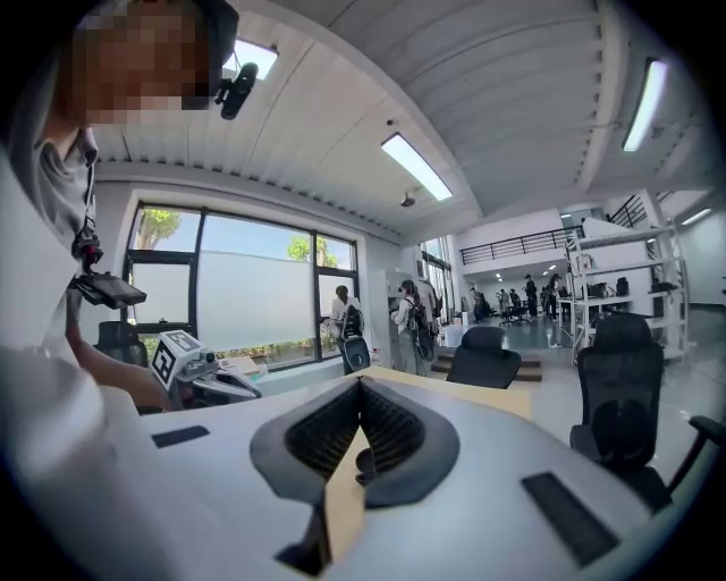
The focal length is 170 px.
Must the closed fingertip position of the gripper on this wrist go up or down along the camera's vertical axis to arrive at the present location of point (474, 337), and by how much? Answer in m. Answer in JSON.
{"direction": "down", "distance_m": 0.227}

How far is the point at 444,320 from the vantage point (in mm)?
5177

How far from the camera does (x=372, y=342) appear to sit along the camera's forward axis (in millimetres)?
2984

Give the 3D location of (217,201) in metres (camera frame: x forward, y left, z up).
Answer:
(1.517, 1.714, 1.095)

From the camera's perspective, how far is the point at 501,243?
435.9 cm

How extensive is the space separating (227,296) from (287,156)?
1775 mm

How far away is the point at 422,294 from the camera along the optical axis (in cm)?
379.9

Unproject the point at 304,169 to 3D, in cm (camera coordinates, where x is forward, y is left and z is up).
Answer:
(170.2, 68.1, 146.5)

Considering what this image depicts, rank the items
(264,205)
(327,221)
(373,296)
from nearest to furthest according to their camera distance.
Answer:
(264,205), (327,221), (373,296)

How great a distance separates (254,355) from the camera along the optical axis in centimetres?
200.3

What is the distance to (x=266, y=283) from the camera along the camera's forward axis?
2.156m

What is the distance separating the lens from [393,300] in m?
2.870

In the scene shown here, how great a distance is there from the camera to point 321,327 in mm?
2684

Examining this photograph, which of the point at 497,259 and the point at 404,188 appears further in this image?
the point at 497,259

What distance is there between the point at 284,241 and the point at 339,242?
107.2cm

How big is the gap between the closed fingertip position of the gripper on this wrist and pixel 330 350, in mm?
2864

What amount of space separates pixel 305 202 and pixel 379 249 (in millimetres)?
1688

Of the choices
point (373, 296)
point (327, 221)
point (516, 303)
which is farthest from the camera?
point (516, 303)

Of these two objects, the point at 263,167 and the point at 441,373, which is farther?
the point at 441,373

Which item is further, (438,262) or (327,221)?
(438,262)

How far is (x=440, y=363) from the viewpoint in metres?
2.800

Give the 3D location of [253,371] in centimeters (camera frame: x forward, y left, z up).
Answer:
(118.1, 88.0, -62.7)

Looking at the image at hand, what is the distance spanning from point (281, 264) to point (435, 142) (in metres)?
2.368

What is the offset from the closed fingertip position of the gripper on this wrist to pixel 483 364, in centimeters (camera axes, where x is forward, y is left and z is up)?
(73.9, -72.2, -36.4)

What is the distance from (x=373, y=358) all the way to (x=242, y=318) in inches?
81.33

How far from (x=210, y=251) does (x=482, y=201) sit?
13.439 feet

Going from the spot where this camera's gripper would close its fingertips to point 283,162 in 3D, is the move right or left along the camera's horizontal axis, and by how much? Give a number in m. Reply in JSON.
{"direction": "left", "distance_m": 0.880}
